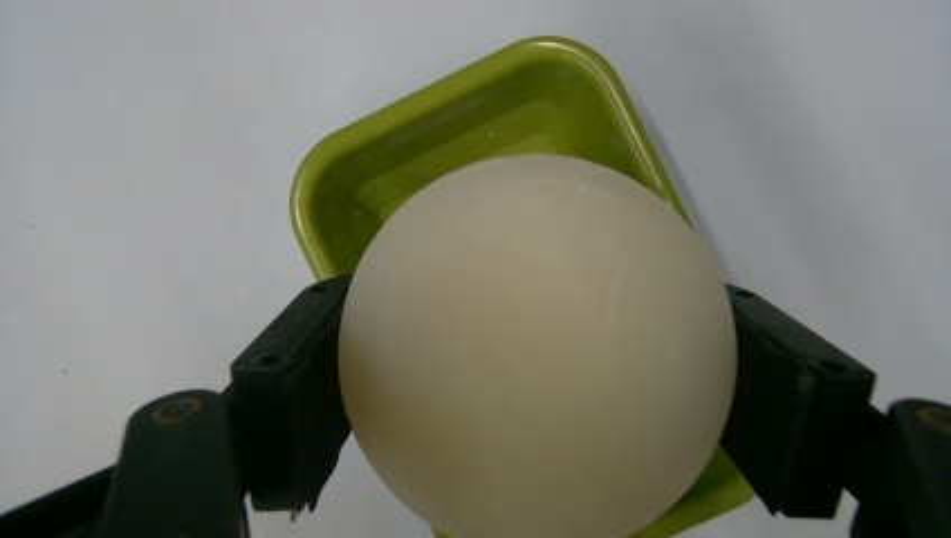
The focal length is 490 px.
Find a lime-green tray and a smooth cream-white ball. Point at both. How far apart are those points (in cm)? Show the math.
Lime-green tray: pixel (537, 99), depth ≈ 13.8 cm
Smooth cream-white ball: pixel (539, 341), depth ≈ 6.9 cm
Gap across the image ≈ 5.9 cm
Depth gap = 13.8 − 6.9 = 6.9 cm
Total distance = √(gap across the image² + depth gap²) = √(5.9² + 6.9²) = 9.1 cm
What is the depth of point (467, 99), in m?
0.127
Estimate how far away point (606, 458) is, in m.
0.069
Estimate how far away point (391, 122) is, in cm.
12.5
